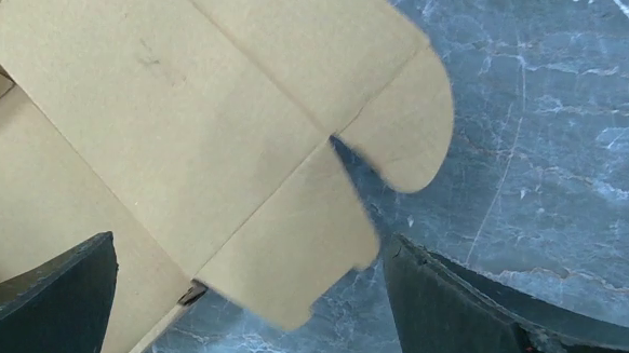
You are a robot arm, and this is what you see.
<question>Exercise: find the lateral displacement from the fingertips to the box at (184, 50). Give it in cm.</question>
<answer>left 3</answer>
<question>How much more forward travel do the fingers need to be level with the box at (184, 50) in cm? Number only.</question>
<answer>9</answer>
